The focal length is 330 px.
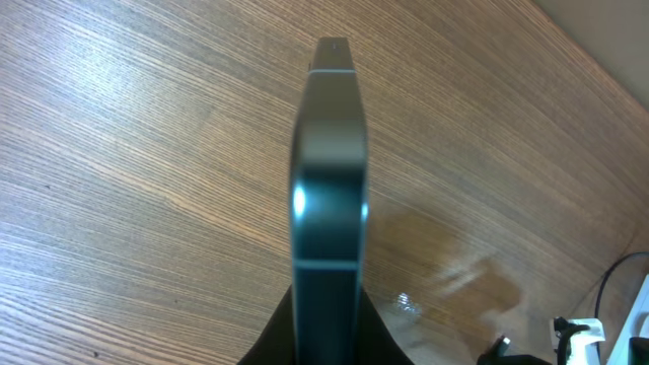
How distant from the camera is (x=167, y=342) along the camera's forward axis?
0.32 meters

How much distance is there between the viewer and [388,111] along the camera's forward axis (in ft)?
1.16

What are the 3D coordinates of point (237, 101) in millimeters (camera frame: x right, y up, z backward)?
(-82, 77, -310)

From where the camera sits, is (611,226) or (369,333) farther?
(611,226)

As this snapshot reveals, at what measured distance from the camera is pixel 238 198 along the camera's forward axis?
32.1 centimetres

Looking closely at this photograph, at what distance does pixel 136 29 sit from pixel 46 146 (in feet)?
0.41

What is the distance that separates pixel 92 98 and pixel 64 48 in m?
0.04

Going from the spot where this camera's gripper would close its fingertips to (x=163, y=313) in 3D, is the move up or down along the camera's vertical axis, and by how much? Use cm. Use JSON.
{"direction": "down", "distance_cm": 9.2}

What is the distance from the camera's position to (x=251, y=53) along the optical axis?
30.7 cm

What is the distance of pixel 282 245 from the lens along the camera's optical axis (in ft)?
1.11

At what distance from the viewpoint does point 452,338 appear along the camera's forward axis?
16.44 inches

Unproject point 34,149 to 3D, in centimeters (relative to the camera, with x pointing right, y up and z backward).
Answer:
(-24.1, 2.8, -27.0)

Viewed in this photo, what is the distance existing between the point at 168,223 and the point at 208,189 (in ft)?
0.16

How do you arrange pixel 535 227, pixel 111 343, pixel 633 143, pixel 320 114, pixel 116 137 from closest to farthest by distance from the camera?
1. pixel 320 114
2. pixel 116 137
3. pixel 111 343
4. pixel 535 227
5. pixel 633 143

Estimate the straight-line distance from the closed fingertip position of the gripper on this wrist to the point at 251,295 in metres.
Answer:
0.27

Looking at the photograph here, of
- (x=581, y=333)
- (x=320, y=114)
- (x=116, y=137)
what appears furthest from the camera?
(x=581, y=333)

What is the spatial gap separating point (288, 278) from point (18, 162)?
0.26 meters

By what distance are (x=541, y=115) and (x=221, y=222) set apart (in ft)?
1.32

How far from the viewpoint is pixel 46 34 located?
10.35 inches

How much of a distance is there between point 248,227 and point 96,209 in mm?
134

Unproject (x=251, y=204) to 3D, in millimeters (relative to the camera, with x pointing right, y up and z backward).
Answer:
(-72, -20, -325)

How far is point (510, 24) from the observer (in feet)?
1.25

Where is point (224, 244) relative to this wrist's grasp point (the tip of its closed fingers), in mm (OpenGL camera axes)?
(-98, -26, -228)

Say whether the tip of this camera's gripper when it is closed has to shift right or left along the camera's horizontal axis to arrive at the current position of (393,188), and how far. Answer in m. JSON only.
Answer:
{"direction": "right", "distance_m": 0.077}

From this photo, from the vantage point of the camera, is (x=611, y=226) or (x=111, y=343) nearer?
(x=111, y=343)

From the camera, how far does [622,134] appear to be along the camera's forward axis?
45.3cm

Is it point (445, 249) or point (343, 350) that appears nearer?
point (343, 350)
